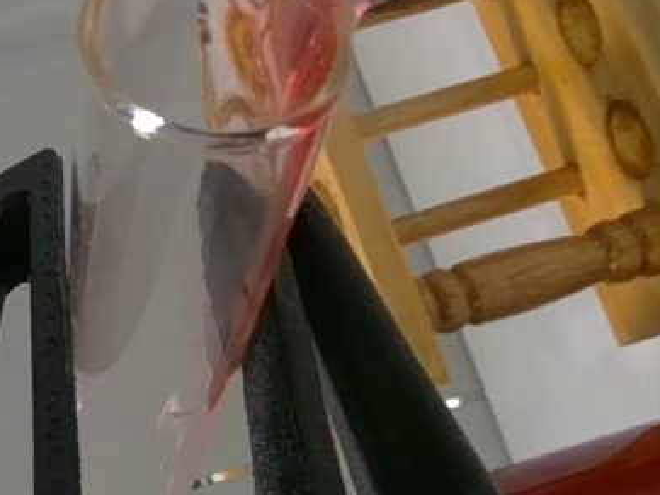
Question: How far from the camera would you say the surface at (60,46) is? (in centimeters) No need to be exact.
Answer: The camera is 46cm from the surface at (60,46).

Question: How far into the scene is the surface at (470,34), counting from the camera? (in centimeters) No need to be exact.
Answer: Estimated at 37cm.

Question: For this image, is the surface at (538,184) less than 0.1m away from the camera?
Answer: nope

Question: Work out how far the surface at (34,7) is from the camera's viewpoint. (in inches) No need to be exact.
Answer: The camera is 18in from the surface at (34,7).

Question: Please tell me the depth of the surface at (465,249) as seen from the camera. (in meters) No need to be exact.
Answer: The surface at (465,249) sits about 0.43m away.

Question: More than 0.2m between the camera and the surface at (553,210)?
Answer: yep

